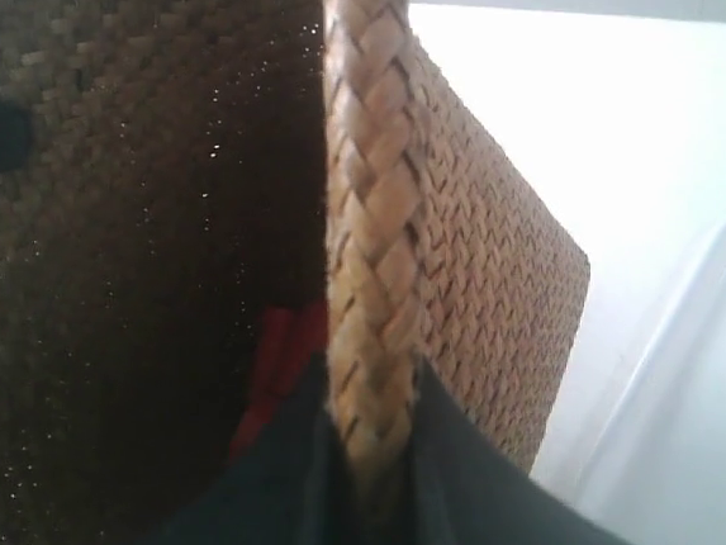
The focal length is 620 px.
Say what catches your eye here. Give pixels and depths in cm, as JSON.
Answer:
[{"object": "tray", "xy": [702, 401], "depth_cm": 36.1}]

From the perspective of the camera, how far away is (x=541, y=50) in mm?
603

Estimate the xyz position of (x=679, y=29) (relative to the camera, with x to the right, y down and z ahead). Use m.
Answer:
(0.290, -0.222, 0.565)

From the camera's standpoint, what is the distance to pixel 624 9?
1.990 ft

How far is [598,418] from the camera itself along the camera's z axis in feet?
1.217

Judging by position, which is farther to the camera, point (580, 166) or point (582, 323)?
point (580, 166)

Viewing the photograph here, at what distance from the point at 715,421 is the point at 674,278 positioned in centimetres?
9.9

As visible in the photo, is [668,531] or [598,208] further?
[598,208]

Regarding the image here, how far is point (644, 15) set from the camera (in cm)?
59.5

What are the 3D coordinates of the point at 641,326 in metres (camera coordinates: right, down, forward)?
(0.175, 0.033, 0.399)

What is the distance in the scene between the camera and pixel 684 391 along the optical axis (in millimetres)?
368

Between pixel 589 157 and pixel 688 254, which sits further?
pixel 589 157

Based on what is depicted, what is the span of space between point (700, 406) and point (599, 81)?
31.0 centimetres

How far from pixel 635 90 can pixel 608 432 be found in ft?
1.022

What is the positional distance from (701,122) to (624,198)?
0.099m

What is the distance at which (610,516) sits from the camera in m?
0.339

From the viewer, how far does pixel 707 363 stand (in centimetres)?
37.4

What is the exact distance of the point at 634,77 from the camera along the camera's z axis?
0.542 m
